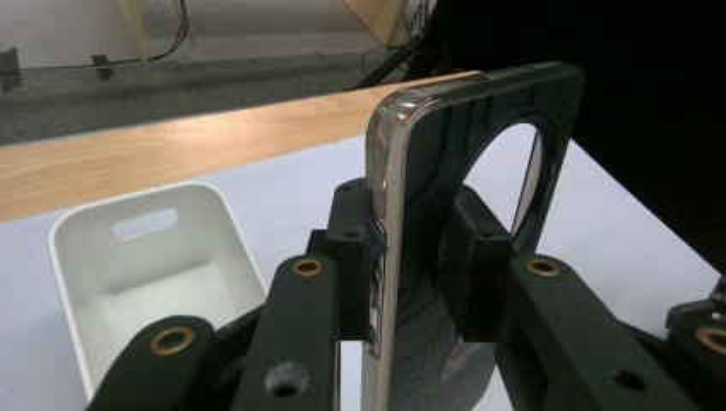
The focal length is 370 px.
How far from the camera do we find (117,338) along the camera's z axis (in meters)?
0.268

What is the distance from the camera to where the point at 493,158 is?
1.713ft

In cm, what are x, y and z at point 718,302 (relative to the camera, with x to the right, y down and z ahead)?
(32.8, 8.9, 34.1)

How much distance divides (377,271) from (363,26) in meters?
2.218

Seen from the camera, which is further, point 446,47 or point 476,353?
point 446,47

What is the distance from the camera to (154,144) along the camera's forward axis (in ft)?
1.321

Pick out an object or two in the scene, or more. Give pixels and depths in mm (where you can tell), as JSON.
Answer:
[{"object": "bin", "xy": [88, 257], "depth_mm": 241}, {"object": "case", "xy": [480, 163]}]

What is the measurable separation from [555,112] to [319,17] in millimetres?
2146

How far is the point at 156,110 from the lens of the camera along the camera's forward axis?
4.263ft

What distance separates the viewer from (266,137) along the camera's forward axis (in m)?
0.459

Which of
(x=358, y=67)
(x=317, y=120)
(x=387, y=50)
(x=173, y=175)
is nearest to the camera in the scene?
(x=173, y=175)

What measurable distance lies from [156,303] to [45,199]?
0.506 feet

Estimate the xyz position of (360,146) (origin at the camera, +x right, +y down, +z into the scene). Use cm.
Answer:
(-0.3, -7.4, 46.5)

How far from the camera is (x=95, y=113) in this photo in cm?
122.2

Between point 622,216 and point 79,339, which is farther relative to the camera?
point 622,216

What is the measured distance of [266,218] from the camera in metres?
0.368

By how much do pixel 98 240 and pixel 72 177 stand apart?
162 millimetres

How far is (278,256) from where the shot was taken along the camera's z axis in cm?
34.7
